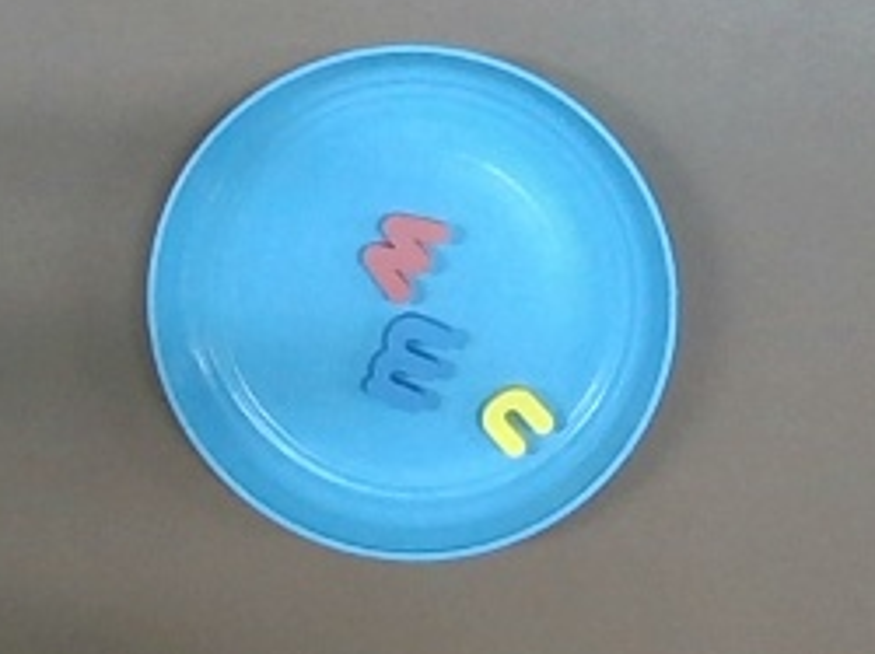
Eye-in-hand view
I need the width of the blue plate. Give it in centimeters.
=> 20.1 centimetres.
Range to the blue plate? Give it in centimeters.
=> 52.5 centimetres.
